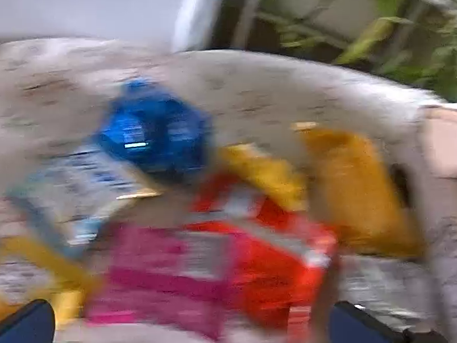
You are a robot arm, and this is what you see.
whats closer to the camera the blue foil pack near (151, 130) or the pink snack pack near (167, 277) the pink snack pack
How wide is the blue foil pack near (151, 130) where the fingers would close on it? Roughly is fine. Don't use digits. two inches
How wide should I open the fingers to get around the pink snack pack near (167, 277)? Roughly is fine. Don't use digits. three inches
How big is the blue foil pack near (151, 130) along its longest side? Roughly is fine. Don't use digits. three inches
